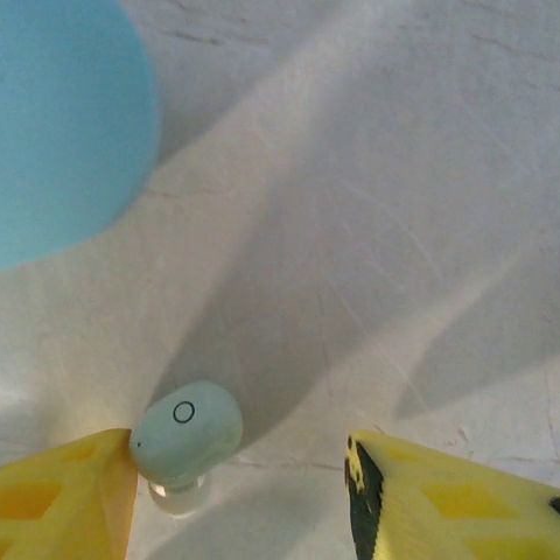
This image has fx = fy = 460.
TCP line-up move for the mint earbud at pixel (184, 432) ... Left 1.1 cm; up 1.1 cm.
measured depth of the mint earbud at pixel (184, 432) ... 8.3 cm.
